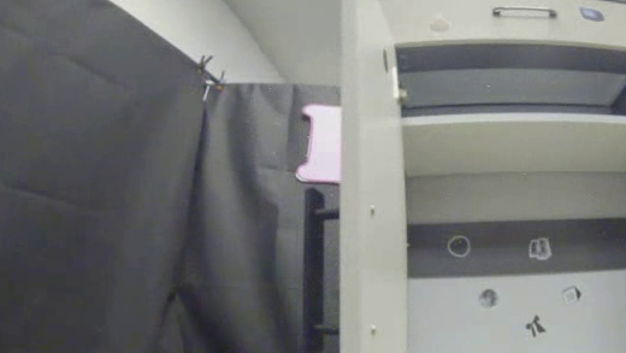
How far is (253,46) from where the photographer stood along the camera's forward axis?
281.0 centimetres

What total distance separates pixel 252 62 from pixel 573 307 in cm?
268.6

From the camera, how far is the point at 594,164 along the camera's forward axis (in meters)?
0.609

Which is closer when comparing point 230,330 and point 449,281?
point 449,281

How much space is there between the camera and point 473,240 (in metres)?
0.687

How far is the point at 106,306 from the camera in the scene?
799mm

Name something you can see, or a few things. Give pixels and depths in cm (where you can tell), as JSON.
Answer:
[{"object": "grey cabinet", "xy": [529, 142], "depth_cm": 56.3}, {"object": "black bar handle", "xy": [314, 269]}]

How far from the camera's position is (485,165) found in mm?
686

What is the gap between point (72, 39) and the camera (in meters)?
0.842

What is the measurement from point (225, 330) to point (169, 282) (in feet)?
0.760

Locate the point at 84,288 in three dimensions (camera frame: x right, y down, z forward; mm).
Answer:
(-545, 270, 759)

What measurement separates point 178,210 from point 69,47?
658mm

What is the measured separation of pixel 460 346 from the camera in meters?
0.616

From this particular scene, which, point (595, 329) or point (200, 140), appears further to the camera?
point (200, 140)

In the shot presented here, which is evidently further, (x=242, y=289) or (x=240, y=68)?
(x=240, y=68)

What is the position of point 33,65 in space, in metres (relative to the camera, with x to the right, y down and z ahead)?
(-0.669, -0.344, 0.717)

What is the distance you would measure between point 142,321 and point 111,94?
71.4 centimetres

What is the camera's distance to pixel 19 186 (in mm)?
658
